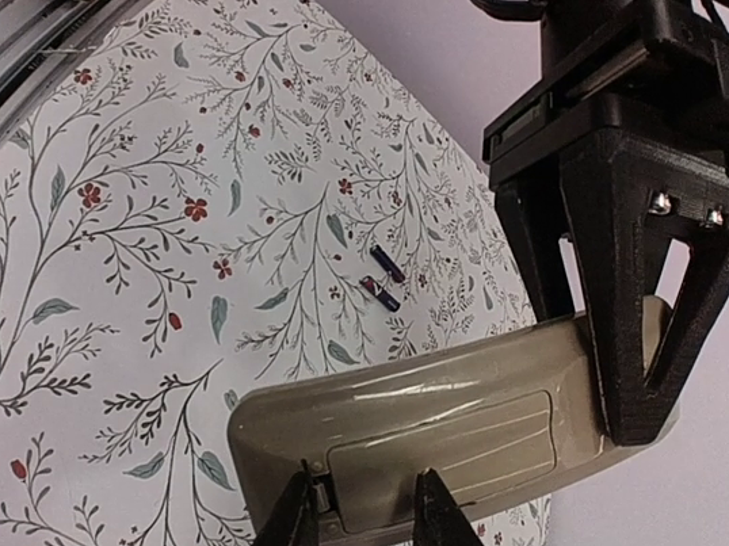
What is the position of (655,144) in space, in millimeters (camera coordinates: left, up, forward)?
(-67, 29, 89)

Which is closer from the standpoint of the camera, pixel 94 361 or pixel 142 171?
pixel 94 361

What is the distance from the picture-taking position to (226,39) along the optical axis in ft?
1.22

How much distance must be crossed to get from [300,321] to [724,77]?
0.31 m

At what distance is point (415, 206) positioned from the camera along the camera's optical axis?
1.671ft

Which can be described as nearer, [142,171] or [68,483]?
[68,483]

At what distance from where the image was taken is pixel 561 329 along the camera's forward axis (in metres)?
0.11

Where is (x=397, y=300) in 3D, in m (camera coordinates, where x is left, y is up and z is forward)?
(-0.031, -0.026, 0.437)

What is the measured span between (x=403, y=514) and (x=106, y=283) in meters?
0.22

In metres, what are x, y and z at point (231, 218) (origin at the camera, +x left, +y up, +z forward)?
(0.097, 0.039, 0.326)

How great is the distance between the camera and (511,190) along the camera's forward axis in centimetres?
13.7

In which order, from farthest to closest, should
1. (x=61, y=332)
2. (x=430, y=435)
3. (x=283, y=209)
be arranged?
(x=283, y=209) > (x=61, y=332) > (x=430, y=435)

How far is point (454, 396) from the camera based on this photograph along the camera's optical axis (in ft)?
0.34

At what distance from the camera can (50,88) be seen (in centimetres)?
24.2

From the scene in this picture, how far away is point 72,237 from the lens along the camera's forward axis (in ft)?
0.77

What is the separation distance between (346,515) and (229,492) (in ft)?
0.66

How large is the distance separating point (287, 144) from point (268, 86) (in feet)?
0.20

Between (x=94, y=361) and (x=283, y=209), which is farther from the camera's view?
(x=283, y=209)

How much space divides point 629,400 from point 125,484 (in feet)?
0.81

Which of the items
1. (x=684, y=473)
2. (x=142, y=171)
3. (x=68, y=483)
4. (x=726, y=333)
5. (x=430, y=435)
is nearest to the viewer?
(x=430, y=435)

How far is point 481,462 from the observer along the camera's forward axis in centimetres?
10.2

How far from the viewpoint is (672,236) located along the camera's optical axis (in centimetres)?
11.1

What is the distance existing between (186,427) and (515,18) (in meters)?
0.27
